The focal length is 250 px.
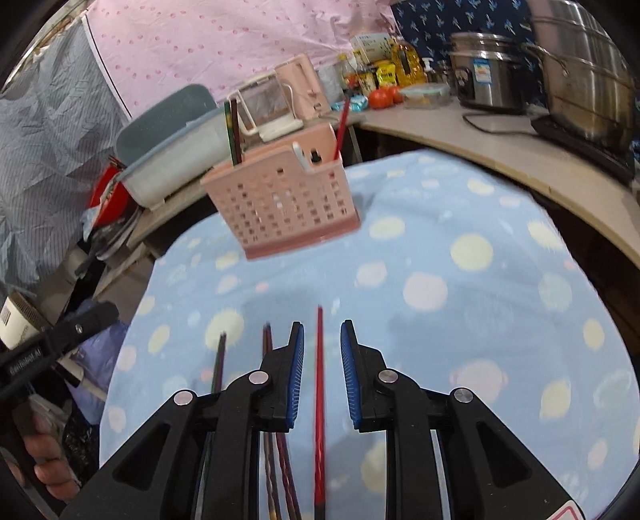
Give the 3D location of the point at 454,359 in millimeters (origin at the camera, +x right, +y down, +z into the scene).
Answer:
(114, 78, 182)

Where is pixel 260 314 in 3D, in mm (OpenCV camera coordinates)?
(-75, 55, 293)

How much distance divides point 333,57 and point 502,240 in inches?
42.38

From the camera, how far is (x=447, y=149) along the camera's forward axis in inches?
16.21

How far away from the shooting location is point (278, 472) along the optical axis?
0.155m

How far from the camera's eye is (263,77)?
568mm

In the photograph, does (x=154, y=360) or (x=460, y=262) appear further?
(x=154, y=360)

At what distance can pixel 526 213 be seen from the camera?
0.869 feet

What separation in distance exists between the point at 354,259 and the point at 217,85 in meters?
0.907

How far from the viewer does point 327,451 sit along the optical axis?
0.527 feet

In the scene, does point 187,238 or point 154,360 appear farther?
point 187,238

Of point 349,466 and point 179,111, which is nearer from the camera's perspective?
point 349,466

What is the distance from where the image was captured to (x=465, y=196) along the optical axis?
327mm

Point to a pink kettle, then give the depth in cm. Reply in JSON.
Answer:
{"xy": [300, 88], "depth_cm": 67.8}

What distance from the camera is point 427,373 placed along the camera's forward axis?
0.184m

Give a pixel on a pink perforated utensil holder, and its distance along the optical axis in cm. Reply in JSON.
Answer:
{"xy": [282, 200], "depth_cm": 31.0}

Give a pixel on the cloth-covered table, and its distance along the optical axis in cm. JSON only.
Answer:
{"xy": [460, 280], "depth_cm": 23.4}

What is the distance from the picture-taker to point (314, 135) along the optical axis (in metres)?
0.303

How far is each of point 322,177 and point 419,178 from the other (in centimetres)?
20.6

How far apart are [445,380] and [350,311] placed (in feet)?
0.393

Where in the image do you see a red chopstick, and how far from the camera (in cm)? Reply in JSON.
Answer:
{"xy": [319, 400], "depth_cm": 19.5}
